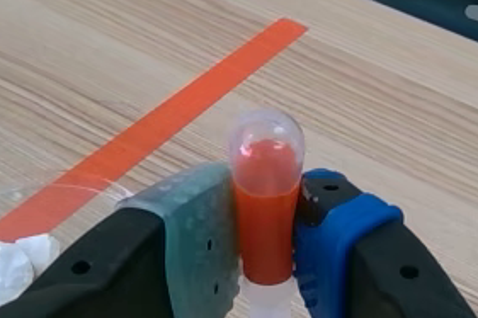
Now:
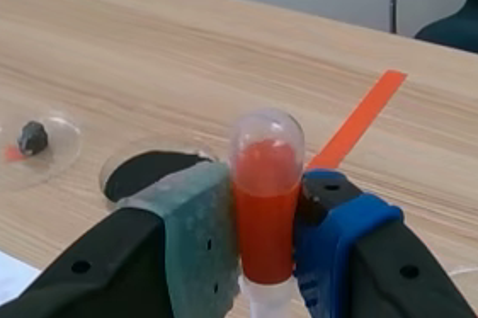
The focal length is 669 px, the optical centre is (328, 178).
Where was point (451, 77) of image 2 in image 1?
[368, 47]
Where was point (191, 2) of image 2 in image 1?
out of view
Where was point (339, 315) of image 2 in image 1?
on the gripper
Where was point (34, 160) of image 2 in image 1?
out of view
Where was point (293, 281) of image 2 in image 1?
on the gripper
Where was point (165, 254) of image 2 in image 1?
on the gripper
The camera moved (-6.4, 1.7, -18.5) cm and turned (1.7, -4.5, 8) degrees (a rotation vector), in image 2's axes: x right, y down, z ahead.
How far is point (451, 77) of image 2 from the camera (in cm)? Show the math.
Same point in image 1: (368, 47)
Lens distortion: small
Corrected for the turn = (368, 47) rotated by (-1.7, 4.5, -8) degrees = (403, 59)
Parallax in x = 403 - 451 = -48 px
Pixels from centre = 403 - 328 = 75 px
Depth = (focal length × move right - pixels from centre × move ahead) / parallax = (669 × (-6.4) - 75 × (-18.5)) / (-48) = (-4281.6 - (-1387.5)) / (-48) = -2894.1 / (-48) = 60.3 cm
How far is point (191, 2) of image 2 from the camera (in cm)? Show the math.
Same point in image 1: out of view, so can't triangulate
Estimated depth ≈ 70.8 cm
